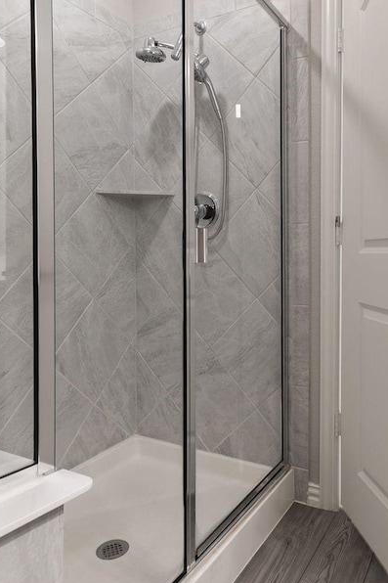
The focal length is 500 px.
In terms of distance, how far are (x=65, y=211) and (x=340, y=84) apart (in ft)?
4.01

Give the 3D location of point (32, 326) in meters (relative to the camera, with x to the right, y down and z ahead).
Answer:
(-0.30, 0.06, 0.97)

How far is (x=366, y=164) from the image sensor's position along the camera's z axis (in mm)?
1593

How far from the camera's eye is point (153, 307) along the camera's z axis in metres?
1.43

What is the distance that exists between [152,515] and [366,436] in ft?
2.39

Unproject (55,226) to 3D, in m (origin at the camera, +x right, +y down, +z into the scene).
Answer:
(-0.27, -0.13, 1.02)

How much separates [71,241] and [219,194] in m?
0.57

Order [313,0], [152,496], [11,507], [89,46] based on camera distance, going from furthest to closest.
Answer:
[313,0]
[152,496]
[89,46]
[11,507]

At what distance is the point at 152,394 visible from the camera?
1505 mm

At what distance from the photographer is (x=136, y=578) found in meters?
1.36

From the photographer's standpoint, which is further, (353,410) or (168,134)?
(353,410)

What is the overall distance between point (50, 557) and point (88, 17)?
1.14 meters

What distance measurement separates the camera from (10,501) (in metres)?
0.85

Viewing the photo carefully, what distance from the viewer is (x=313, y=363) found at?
2.01 m

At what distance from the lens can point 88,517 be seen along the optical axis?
152 centimetres

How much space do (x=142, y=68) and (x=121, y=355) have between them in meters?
0.79

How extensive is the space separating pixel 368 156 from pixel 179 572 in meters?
1.35

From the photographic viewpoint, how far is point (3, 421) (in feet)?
3.17

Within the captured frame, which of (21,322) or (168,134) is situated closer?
(21,322)

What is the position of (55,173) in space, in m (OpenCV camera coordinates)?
(-0.27, -0.24, 1.01)

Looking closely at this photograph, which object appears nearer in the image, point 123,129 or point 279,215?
point 123,129

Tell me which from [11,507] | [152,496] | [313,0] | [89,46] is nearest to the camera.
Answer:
[11,507]

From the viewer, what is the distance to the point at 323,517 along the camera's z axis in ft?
6.35
